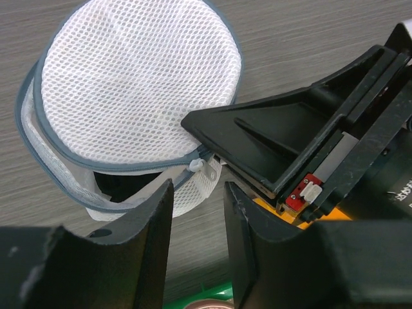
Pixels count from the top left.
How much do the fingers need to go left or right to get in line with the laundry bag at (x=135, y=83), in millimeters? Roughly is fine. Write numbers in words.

forty-five millimetres left

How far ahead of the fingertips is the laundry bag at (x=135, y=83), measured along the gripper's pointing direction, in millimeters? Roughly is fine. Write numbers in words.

sixty-nine millimetres

